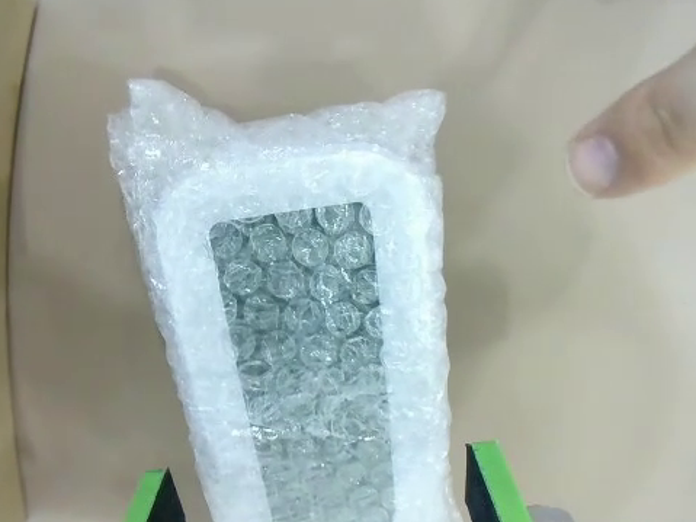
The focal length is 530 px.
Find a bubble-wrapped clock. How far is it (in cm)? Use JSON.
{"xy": [289, 233], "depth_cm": 12.9}
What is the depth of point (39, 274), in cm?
18.6
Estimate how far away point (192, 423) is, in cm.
15.0
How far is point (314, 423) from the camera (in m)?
0.150
